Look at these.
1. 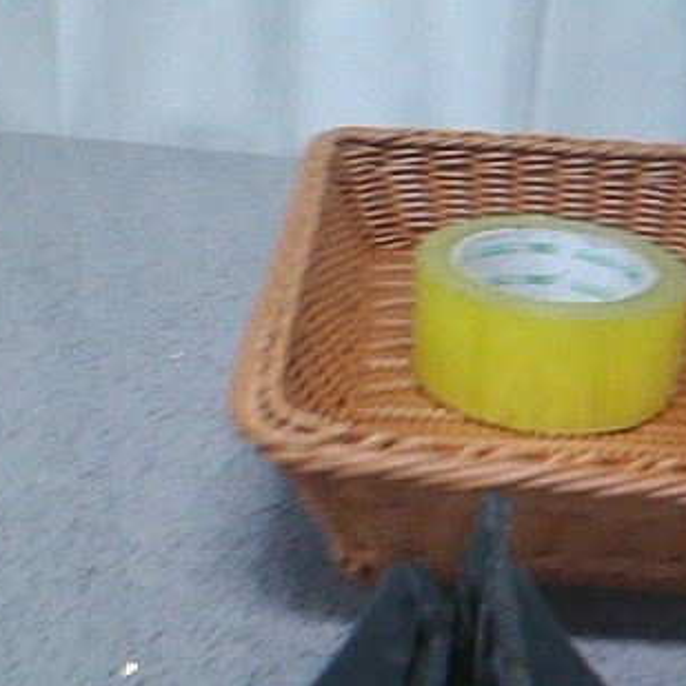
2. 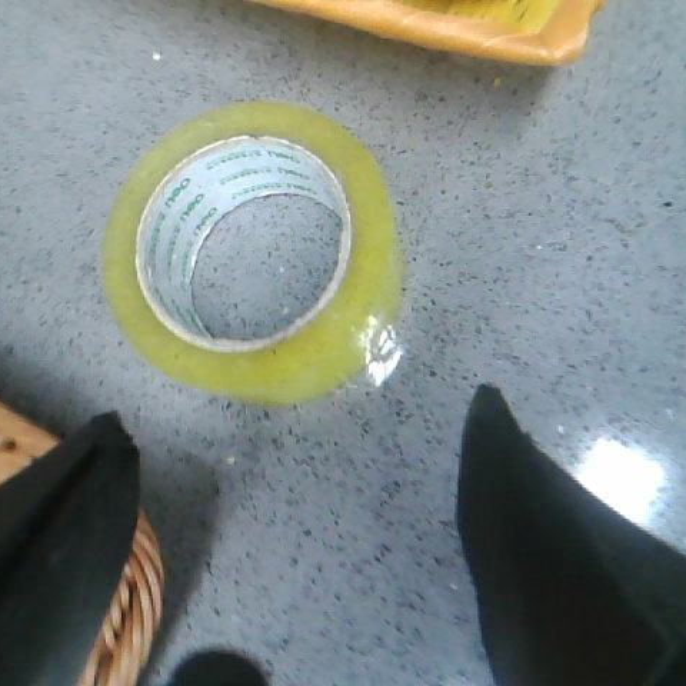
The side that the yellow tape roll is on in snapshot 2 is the left.
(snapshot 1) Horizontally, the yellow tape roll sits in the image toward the right.
